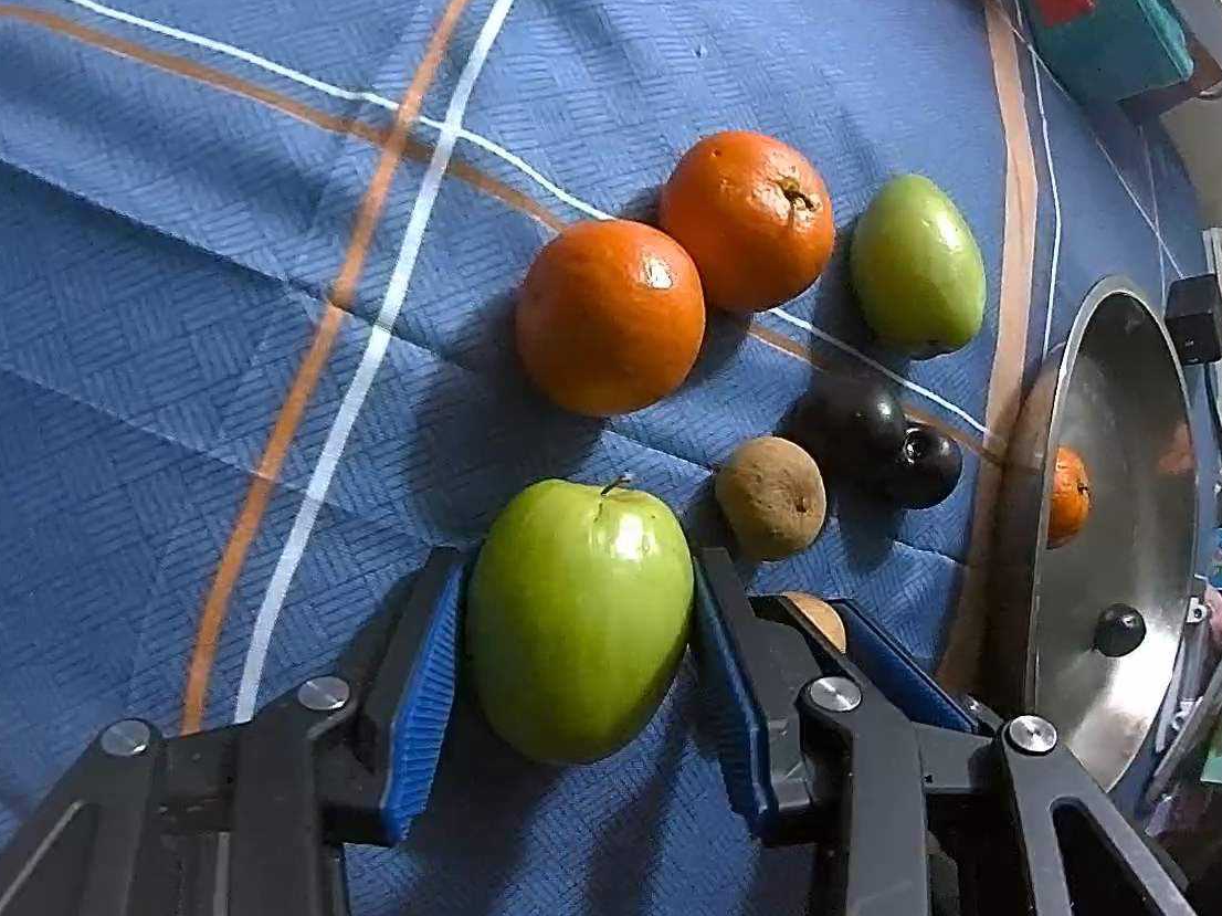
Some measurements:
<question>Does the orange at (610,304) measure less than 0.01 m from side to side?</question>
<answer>no</answer>
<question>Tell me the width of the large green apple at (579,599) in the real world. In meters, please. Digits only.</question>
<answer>0.036</answer>
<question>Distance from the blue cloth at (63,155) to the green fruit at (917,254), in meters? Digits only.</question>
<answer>0.192</answer>
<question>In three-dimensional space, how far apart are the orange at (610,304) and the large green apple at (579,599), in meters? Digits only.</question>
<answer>0.047</answer>
